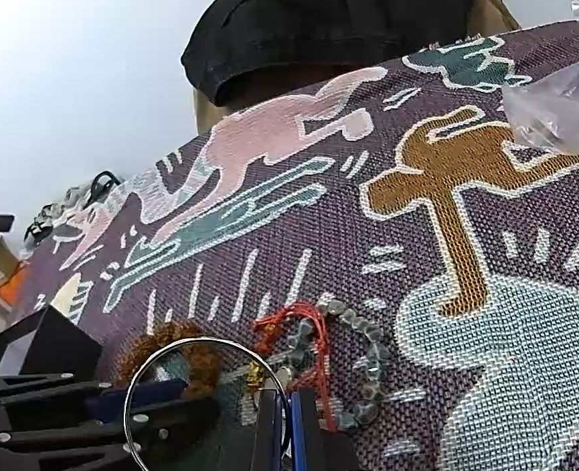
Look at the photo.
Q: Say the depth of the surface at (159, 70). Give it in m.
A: Around 1.599 m.
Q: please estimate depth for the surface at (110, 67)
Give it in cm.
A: Around 157.3 cm.
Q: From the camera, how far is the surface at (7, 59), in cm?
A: Around 147.8 cm.
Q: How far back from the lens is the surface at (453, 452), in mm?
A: Around 134 mm.
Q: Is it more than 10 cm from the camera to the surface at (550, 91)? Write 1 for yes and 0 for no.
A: 1
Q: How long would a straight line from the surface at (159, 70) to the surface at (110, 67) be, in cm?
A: Around 22.5 cm.
